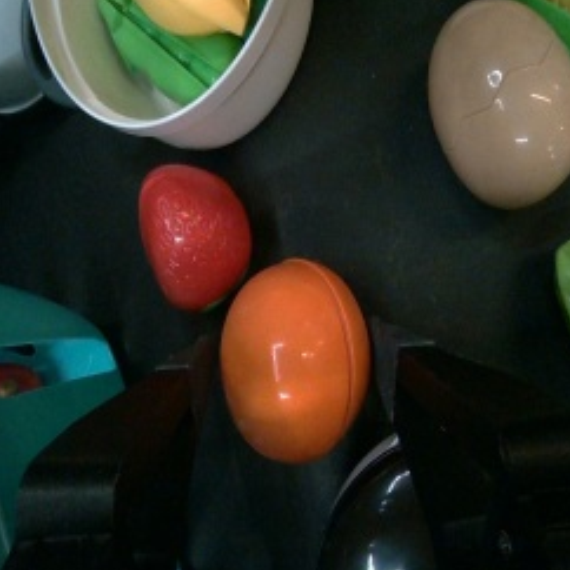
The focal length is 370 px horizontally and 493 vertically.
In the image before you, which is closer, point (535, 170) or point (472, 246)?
point (535, 170)

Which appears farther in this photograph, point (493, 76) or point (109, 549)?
point (493, 76)

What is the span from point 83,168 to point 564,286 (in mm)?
248

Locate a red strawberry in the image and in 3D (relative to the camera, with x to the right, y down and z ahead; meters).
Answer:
(194, 236), at (-0.038, -0.015, 0.156)

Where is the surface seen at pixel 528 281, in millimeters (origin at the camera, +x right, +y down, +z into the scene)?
(106, -1, 159)

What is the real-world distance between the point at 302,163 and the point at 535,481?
0.466 feet

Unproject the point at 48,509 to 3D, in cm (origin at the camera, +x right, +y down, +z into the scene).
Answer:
(-4.4, 3.1, 6.8)

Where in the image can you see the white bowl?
(255, 90)

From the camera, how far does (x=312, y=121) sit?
184 mm

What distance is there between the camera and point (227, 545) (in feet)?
0.67

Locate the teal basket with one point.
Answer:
(48, 446)

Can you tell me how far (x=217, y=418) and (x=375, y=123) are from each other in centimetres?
14.1

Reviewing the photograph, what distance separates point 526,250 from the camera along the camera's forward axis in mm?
159

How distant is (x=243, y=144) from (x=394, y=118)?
0.249 ft

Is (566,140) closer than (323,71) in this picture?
Yes

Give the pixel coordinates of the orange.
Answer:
[295, 359]

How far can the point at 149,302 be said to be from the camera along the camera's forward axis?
0.697ft

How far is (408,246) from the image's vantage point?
17.3cm

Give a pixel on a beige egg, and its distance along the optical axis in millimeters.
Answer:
(507, 100), 123 millimeters

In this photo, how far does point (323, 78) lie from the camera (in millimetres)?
182

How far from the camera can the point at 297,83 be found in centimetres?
18.6

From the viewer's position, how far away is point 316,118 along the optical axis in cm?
18.3
